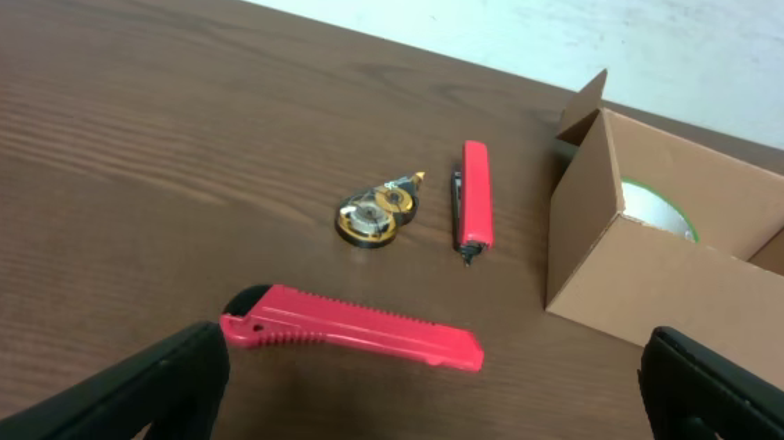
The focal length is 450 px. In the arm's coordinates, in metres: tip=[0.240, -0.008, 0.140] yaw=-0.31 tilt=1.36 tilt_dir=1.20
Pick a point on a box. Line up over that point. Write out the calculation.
Box: at (759, 288)
Spot straight below the gripper: below the picture
Offset right in the picture ~ 0.202 m
Offset up in the picture ~ 0.106 m
Picture right, in the arm's axes = (cos(yaw), sin(yaw)) = (cos(-0.31), sin(-0.31)) = (0.952, -0.305)
Picture up, in the arm's axes = (-sin(yaw), cos(yaw)) = (0.305, 0.952)
Move = offset right * picture right + offset up * picture up = 0.202 * (0.952, -0.305) + 0.106 * (0.305, 0.952) = (0.225, 0.039) m
New position = tip + move = (0.240, -0.008) + (0.225, 0.039) = (0.465, 0.031) m
Length of the move = sqrt(0.225**2 + 0.039**2) = 0.228 m
Lined up before moving (within 0.02 m)? 0.228 >= 0.02, so no
